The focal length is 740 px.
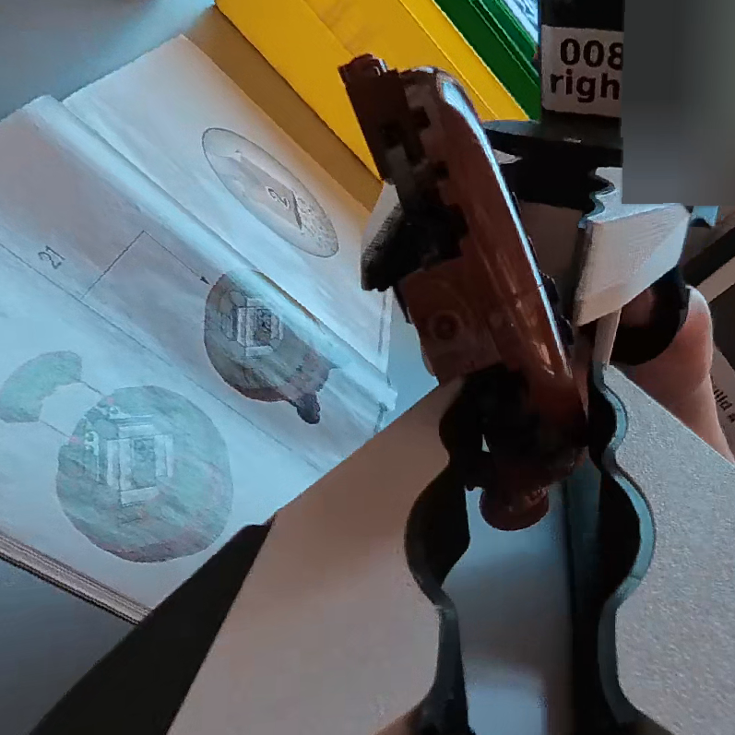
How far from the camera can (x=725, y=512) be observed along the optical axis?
86mm

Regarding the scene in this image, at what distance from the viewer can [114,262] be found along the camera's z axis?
297 mm

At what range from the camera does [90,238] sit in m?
0.295

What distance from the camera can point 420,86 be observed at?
0.122 m

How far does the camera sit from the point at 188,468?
0.257 m

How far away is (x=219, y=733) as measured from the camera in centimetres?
7.2

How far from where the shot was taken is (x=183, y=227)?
1.083ft

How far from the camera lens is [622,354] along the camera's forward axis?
254mm
